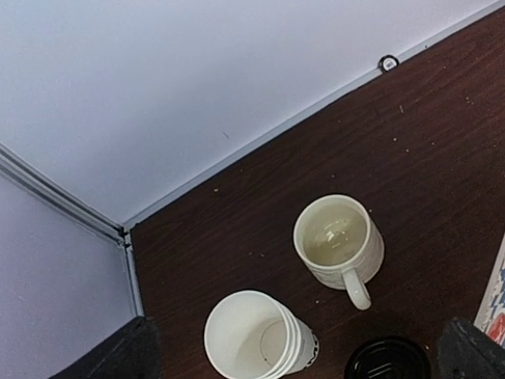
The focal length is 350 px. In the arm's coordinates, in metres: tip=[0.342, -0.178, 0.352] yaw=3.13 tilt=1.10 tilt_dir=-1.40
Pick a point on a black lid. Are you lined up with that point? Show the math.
Black lid: at (387, 369)
Going straight down, the gripper lands at: (392, 370)
Offset right in the image ≈ -0.005 m
Offset up in the image ≈ 0.002 m
Image right, in the arm's axes = (cos(yaw), sin(yaw)) = (cos(3.13), sin(3.13)) = (-1.000, 0.012)
Image up, in the arm's axes = (-sin(yaw), cos(yaw)) = (-0.012, -1.000)
Move = offset right · image right + offset up · image up = -0.005 · (-1.000, 0.012) + 0.002 · (-0.012, -1.000) = (0.005, -0.002) m
Goal = tip + move = (0.342, -0.178) + (0.005, -0.002) = (0.347, -0.180) m
Distance to move = √(0.005² + (-0.002)²) = 0.005 m
Lined up (within 0.02 m)? 0.005 < 0.02, so yes
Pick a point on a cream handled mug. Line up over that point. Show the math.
Cream handled mug: at (339, 244)
Going straight down, the gripper lands at: (392, 370)
Offset right in the image ≈ -0.059 m
Offset up in the image ≈ 0.172 m
Image right, in the arm's axes = (cos(yaw), sin(yaw)) = (cos(3.13), sin(3.13)) = (-1.000, 0.012)
Image up, in the arm's axes = (-sin(yaw), cos(yaw)) = (-0.012, -1.000)
Move = offset right · image right + offset up · image up = -0.059 · (-1.000, 0.012) + 0.172 · (-0.012, -1.000) = (0.057, -0.173) m
Goal = tip + move = (0.342, -0.178) + (0.057, -0.173) = (0.399, -0.351) m
Distance to move = √(0.057² + (-0.173)²) = 0.182 m
Lined up before the move (within 0.02 m)? 0.182 ≥ 0.02, so no
